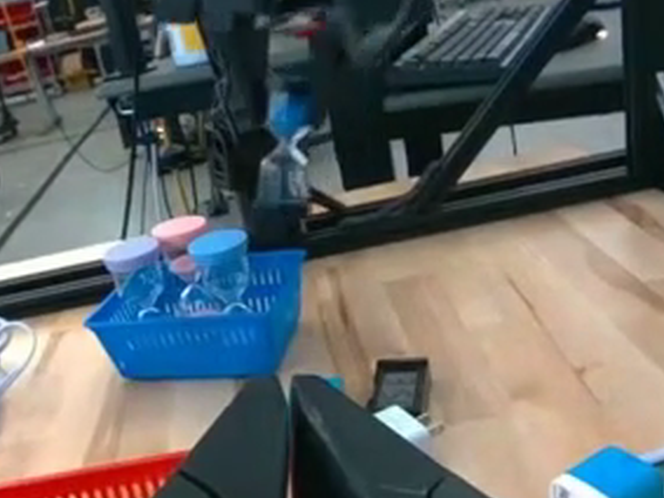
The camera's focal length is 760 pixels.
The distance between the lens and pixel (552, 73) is 982 millimeters.
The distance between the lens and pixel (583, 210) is 733 millimeters.
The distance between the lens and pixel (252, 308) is 562 millimeters.
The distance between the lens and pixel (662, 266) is 612 millimeters.
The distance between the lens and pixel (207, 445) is 80 millimeters.
